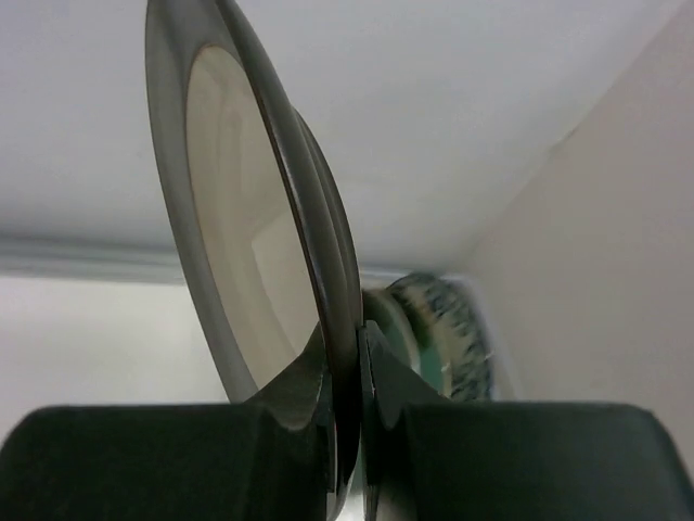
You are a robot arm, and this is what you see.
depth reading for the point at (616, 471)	3.1 cm
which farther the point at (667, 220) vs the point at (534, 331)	the point at (534, 331)
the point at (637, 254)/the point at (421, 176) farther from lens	the point at (421, 176)
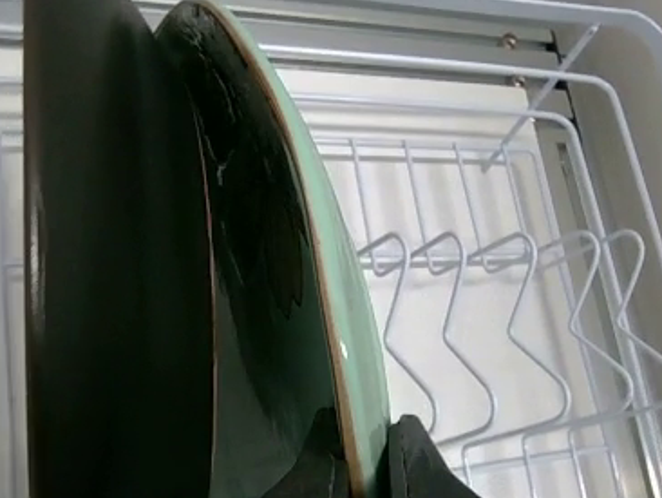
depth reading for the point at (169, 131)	15.0 cm
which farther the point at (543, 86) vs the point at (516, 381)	the point at (543, 86)
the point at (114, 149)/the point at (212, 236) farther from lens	the point at (212, 236)
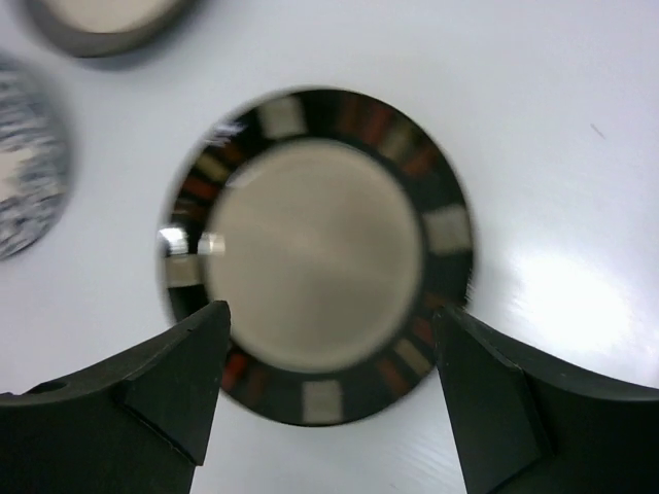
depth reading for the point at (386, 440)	26.9 cm
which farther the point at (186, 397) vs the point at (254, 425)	the point at (254, 425)
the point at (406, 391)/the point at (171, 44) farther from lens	the point at (171, 44)
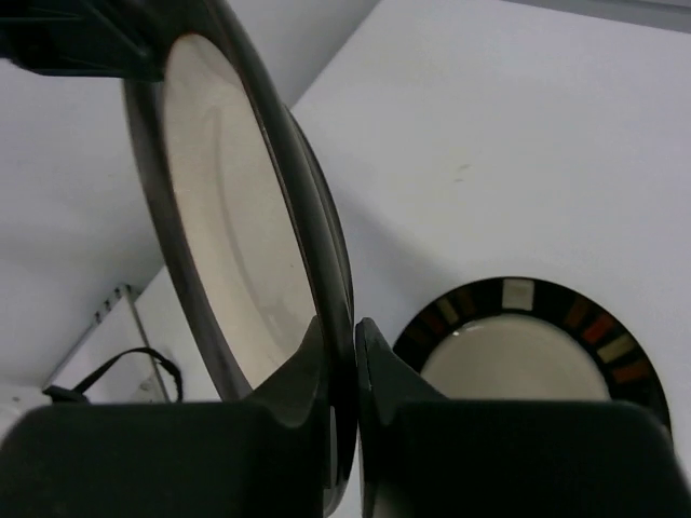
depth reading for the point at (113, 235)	73.7 cm
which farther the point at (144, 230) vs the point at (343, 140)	the point at (144, 230)
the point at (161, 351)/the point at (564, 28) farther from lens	the point at (161, 351)
